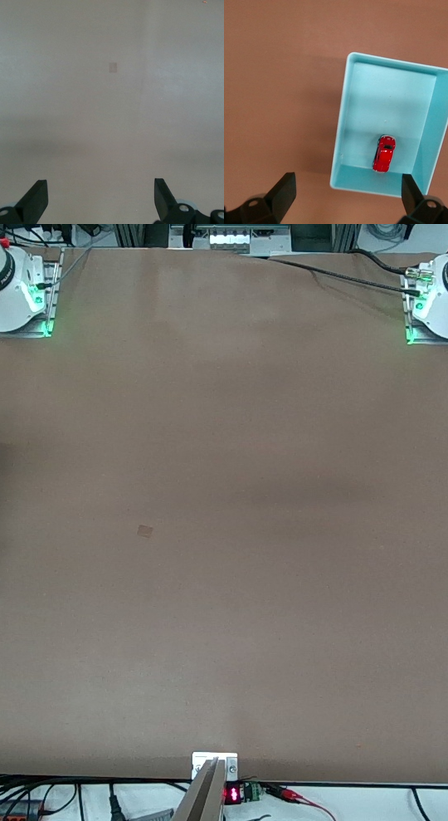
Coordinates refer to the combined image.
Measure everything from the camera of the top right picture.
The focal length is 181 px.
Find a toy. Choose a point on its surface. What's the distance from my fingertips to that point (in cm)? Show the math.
Where the fingertips would meet: at (350, 178), depth ≈ 16.4 cm
Toy: at (384, 153), depth ≈ 47.8 cm
Forward = object depth - fingertip depth = 47.8 - 16.4 = 31.4 cm
Right of the fingertips ≈ 6.9 cm
Down from the fingertips ≈ 4.7 cm
Straight-line distance = √(forward² + right² + down²) = √(31.4² + 6.9² + 4.7²) = 32.5 cm
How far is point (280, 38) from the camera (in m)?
0.448
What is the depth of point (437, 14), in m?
0.437
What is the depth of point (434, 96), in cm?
47.1
